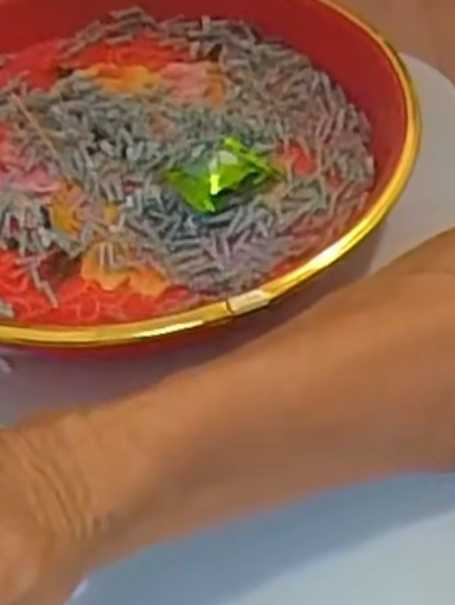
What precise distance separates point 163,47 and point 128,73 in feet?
0.078

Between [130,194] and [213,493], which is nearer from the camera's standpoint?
[213,493]

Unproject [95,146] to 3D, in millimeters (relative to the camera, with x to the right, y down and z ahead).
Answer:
(-53, -62, 408)

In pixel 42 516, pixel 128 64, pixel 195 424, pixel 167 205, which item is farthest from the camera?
pixel 128 64

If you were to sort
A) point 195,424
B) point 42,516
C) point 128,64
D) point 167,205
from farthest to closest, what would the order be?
point 128,64, point 167,205, point 195,424, point 42,516

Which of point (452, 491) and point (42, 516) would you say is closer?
point (42, 516)

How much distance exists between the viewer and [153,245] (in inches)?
14.45

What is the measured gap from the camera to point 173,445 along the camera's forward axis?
0.785 feet

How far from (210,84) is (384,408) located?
212mm

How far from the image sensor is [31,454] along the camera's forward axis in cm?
22.6

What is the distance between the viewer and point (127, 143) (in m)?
0.407

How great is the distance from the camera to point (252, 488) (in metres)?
0.259

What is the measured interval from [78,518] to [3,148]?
0.230 metres

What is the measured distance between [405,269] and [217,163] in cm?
10.8

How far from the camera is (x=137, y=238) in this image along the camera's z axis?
37.0cm

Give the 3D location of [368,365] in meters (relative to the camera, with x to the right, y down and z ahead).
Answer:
(0.035, 0.016, 0.265)

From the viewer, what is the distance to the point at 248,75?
0.432m

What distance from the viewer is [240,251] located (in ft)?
1.186

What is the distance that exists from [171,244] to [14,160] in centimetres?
8.8

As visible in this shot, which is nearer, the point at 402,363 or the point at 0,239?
the point at 402,363

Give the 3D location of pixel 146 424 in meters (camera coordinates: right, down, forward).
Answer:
(-0.019, 0.028, 0.239)

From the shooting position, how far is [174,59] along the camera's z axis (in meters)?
0.456

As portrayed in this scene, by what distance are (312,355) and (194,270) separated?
10.3cm
